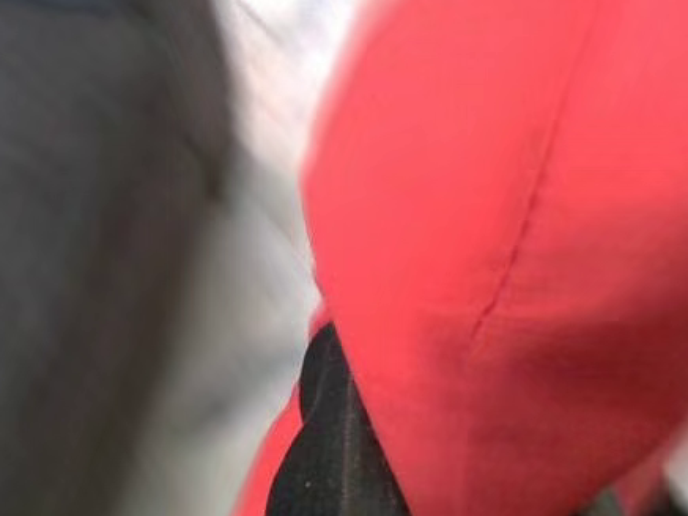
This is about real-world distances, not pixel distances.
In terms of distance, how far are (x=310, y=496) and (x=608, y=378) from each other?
0.029m

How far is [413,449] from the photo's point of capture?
57mm

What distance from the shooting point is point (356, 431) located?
61 mm

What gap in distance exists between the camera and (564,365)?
5.6cm

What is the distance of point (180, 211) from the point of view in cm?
77.2

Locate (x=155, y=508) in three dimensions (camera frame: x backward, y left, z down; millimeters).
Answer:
(-797, 238, 317)

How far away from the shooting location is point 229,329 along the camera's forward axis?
863mm

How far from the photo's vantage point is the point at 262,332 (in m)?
0.852

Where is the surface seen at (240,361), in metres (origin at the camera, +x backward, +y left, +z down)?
(-0.841, 0.137, 0.136)

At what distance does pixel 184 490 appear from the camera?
0.797 m

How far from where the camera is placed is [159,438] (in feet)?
2.702

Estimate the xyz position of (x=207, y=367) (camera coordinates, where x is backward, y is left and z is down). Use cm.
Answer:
(-84.7, 18.1, 14.6)

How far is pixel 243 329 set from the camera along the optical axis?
2.820ft
